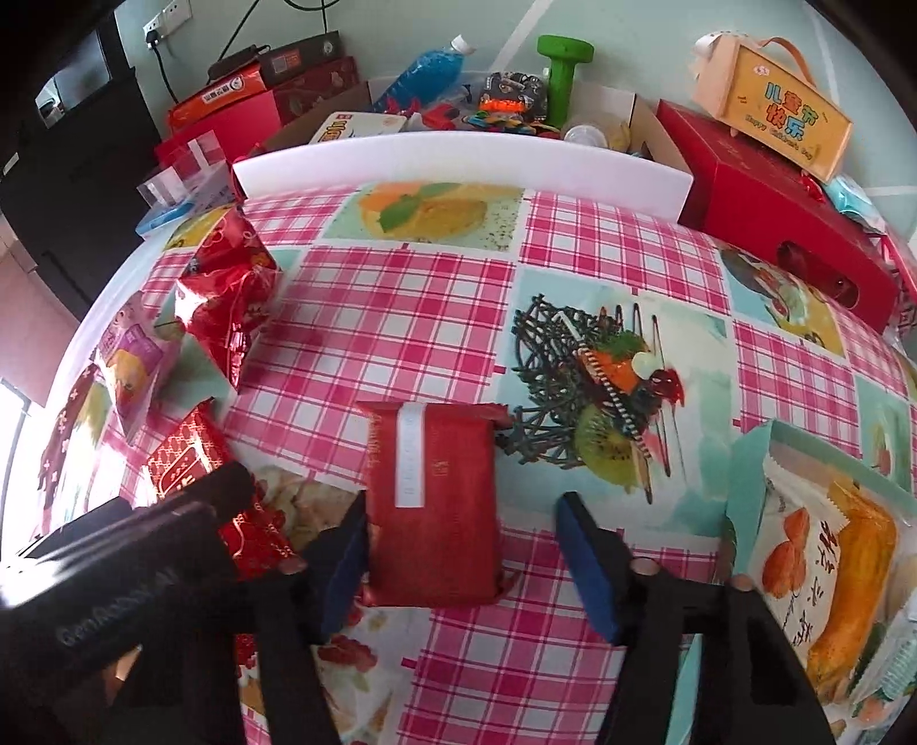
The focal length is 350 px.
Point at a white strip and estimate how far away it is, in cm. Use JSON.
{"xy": [410, 458], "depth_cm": 11.1}
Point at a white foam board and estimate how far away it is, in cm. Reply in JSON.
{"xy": [459, 165], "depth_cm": 21.5}
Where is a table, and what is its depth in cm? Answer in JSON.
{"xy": [400, 321], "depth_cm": 16.3}
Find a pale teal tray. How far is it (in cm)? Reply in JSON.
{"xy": [745, 458], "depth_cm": 11.2}
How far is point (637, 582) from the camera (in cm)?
6.9
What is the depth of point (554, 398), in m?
0.144
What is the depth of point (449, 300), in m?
0.165
